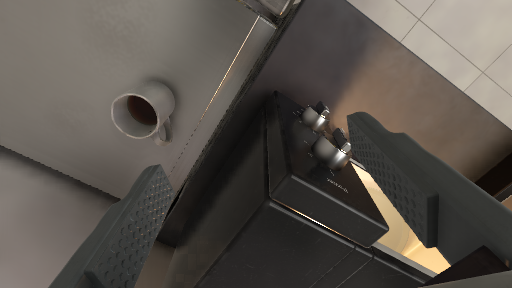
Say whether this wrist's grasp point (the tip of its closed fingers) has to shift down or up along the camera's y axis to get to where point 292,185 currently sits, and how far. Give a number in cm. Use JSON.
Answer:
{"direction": "down", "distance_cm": 2.6}

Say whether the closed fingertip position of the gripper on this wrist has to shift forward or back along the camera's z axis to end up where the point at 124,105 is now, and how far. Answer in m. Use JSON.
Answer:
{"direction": "forward", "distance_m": 0.311}

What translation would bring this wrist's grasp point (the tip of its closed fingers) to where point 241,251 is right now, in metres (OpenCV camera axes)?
(-0.013, 0.092, 0.095)

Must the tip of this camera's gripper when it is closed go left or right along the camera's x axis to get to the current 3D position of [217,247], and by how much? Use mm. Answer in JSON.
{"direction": "left", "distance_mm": 39}

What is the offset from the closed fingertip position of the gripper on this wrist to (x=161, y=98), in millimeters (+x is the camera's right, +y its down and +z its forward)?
(-163, -86, 303)

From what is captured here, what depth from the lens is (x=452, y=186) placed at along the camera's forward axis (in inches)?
2.85

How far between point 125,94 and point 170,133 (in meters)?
0.114

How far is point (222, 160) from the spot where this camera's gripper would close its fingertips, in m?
0.371

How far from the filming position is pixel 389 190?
0.332 feet

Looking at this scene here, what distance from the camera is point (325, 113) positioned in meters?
0.341

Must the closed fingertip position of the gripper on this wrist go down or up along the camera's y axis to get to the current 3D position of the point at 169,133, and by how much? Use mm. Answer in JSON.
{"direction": "up", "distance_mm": 28}

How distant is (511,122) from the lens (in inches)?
55.53

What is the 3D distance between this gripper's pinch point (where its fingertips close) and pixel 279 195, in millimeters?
79

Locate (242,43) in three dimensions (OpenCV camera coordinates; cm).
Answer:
(-2.4, -17.8, 46.0)

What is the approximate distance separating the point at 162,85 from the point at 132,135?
4.32 inches

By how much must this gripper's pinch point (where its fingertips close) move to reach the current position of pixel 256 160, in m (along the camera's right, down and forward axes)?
(0.001, 0.012, 0.158)

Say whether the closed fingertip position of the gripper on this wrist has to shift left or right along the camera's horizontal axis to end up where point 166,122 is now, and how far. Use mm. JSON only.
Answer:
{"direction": "left", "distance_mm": 174}

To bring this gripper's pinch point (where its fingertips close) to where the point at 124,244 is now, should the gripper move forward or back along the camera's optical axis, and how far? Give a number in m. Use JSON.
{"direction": "back", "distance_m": 0.045}

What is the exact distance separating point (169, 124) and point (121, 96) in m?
0.113

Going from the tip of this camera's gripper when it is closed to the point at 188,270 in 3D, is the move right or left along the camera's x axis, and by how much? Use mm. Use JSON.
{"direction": "left", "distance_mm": 85}
